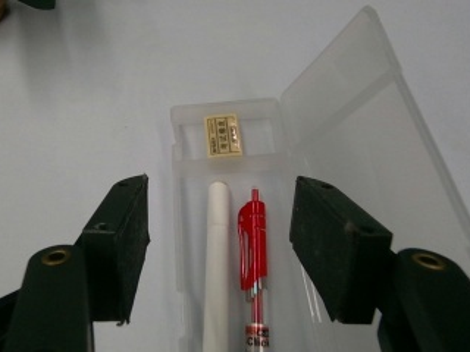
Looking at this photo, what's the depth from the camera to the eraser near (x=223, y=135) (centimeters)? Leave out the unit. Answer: 20.8
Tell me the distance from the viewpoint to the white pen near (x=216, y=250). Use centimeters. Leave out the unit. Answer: 18.2
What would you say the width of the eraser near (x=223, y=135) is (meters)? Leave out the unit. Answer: 0.022
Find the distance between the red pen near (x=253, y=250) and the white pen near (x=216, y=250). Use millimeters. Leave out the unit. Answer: 21
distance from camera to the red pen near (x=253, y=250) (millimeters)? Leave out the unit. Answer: 176
